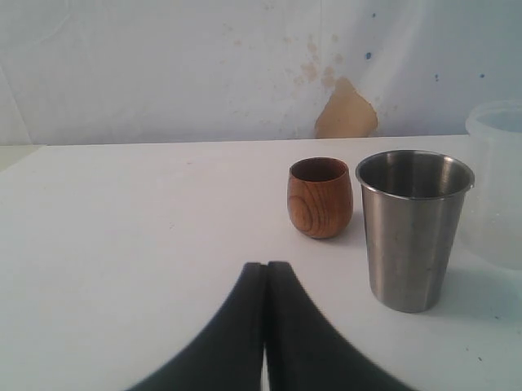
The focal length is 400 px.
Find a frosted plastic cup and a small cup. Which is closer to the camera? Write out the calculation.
Frosted plastic cup: pixel (492, 213), depth ≈ 38.2 cm
Small cup: pixel (320, 199), depth ≈ 42.1 cm
Comparison: 38.2 < 42.1
Answer: frosted plastic cup
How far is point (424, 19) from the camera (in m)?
0.634
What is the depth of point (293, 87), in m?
0.713
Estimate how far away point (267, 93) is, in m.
0.724
